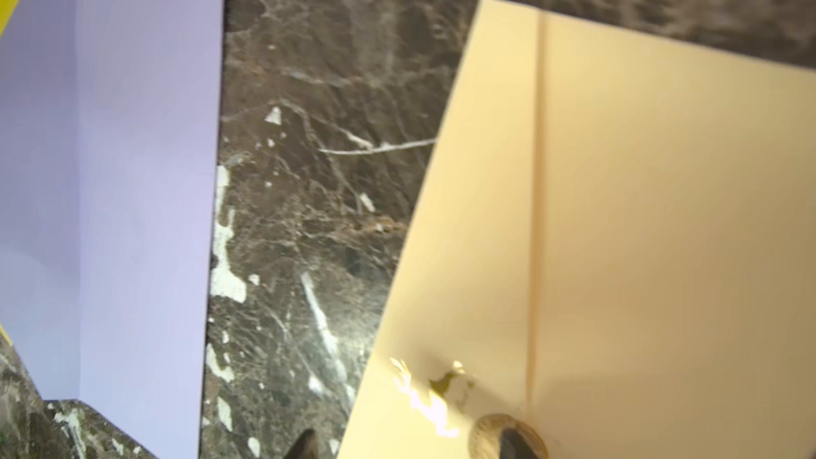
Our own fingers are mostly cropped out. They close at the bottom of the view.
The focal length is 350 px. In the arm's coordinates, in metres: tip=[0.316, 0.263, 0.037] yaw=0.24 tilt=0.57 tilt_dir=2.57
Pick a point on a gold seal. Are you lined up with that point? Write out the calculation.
Gold seal: at (484, 445)
Spot straight below the gripper: (435, 411)
Offset right in the picture ≈ 0.016 m
Offset up in the picture ≈ -0.008 m
Picture right, in the arm's axes = (cos(yaw), sin(yaw)) = (cos(0.24), sin(0.24)) = (0.971, 0.238)
Picture up, in the arm's axes = (-sin(yaw), cos(yaw)) = (-0.238, 0.971)
Move = offset right × picture right + offset up × picture up = 0.016 × (0.971, 0.238) + (-0.008) × (-0.238, 0.971) = (0.017, -0.004) m
New position = tip + move = (0.316, 0.263) + (0.017, -0.004) = (0.333, 0.259) m
Length of the move = √(0.017² + (-0.004)²) = 0.017 m
Lined up (within 0.02 m)? 0.017 < 0.02, so yes
